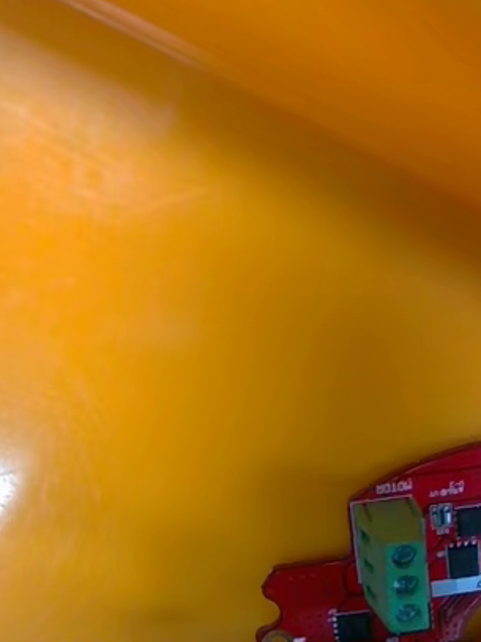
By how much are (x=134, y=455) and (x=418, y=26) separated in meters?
0.076

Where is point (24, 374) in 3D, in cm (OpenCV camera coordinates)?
(-3.3, 0.8, 9.8)

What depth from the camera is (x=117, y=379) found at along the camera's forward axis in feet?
0.322

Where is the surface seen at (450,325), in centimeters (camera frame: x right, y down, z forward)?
(3.3, 0.1, 9.5)

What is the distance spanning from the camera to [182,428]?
0.330 feet

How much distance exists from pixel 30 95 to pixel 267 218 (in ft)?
0.116

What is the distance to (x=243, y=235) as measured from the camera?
0.300 ft

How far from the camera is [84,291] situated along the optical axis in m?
0.094

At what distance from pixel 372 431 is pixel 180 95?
0.059 metres

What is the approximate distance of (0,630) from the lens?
114mm

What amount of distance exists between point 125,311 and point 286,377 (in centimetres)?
2.7

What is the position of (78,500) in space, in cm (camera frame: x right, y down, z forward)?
(-2.8, 3.1, 10.5)

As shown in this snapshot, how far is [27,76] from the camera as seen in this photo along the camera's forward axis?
0.086 meters

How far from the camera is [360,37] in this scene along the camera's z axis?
3.30 inches

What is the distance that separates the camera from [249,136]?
88 millimetres

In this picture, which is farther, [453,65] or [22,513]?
[22,513]

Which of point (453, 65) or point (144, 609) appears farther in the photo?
point (144, 609)

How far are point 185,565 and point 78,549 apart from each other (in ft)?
0.063

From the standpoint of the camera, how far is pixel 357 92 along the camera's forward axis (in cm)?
8.6

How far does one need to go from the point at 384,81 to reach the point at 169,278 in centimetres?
4.1

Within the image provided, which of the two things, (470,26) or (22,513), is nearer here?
(470,26)
